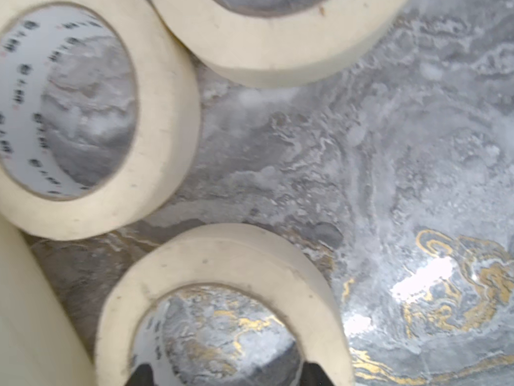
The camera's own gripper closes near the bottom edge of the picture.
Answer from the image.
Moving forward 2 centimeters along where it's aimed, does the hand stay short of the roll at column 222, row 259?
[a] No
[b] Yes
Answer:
b
